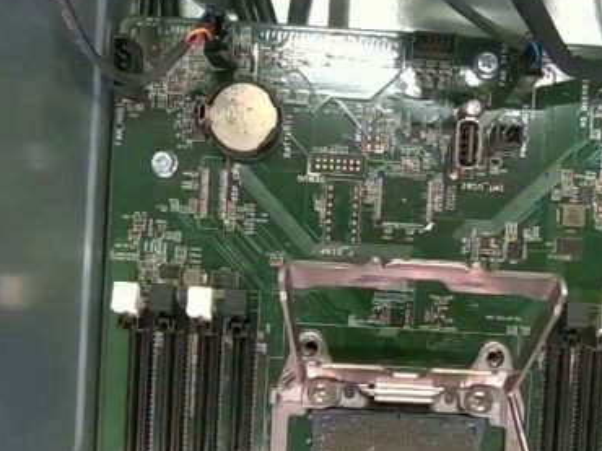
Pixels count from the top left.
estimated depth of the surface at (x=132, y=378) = 197 mm
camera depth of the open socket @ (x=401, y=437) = 184 mm
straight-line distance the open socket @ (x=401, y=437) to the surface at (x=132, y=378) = 82 mm
